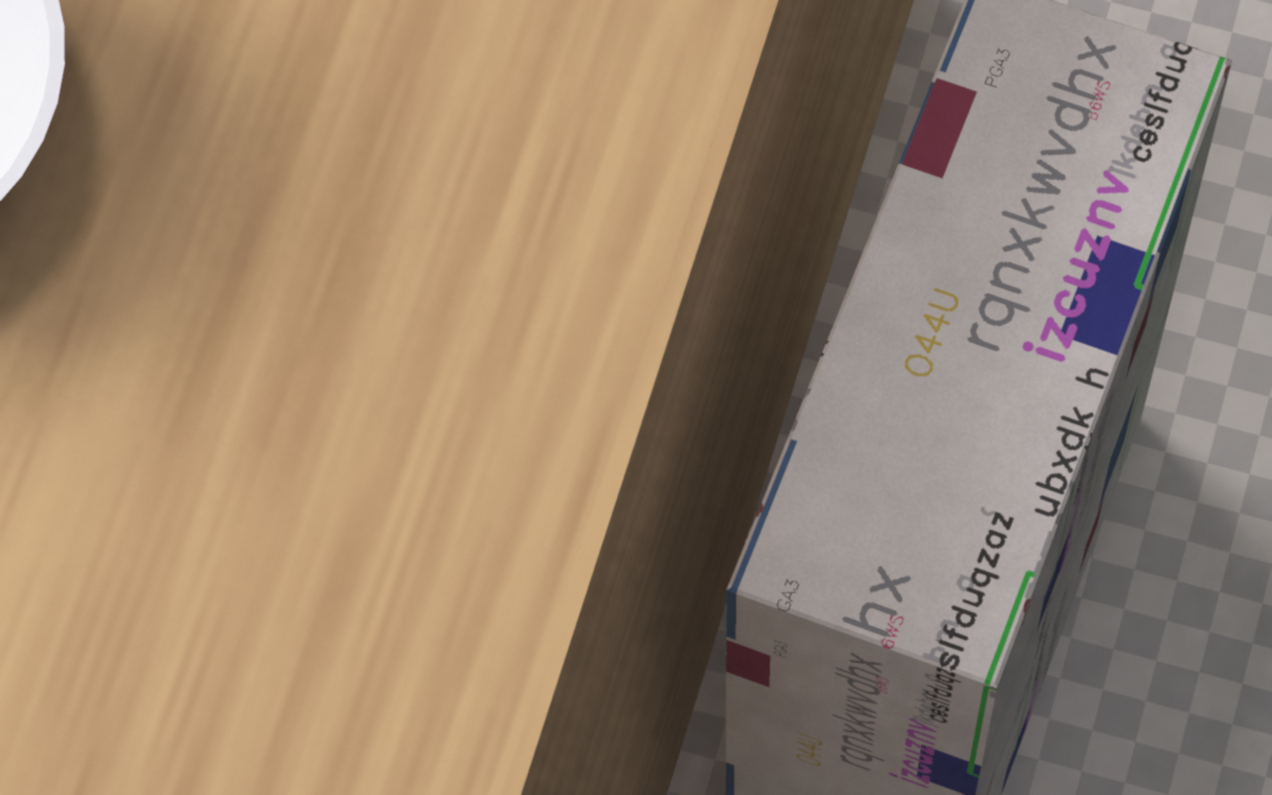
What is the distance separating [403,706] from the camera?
2.645 feet

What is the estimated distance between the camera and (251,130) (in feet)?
2.797

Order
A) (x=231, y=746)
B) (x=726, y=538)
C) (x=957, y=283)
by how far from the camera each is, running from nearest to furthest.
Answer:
(x=231, y=746), (x=957, y=283), (x=726, y=538)

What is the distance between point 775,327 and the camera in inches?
40.86

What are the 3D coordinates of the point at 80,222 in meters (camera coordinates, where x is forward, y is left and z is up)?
(0.846, 0.112, 0.035)

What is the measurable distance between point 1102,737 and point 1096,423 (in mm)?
214

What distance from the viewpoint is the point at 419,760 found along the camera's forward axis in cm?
80.2

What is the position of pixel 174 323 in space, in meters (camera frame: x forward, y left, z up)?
(0.837, 0.092, 0.015)

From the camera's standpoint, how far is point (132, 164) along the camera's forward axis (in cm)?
85.0

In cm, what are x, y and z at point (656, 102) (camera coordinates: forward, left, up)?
(85.3, -0.4, 6.0)

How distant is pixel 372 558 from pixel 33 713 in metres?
0.072

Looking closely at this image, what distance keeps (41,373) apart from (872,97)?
353mm

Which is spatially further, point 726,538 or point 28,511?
point 726,538

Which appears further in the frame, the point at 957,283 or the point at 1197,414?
the point at 1197,414

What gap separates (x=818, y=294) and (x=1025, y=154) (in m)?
0.217

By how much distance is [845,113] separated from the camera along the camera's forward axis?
1065 millimetres

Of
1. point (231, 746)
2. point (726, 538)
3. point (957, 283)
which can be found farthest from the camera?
point (726, 538)

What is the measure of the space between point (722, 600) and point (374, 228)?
0.277 metres

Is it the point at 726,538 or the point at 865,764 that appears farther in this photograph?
the point at 726,538

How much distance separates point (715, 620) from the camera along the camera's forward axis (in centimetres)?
109.1

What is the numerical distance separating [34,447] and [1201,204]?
1.398 ft

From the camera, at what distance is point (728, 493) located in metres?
1.035

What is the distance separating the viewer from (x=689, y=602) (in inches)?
39.83
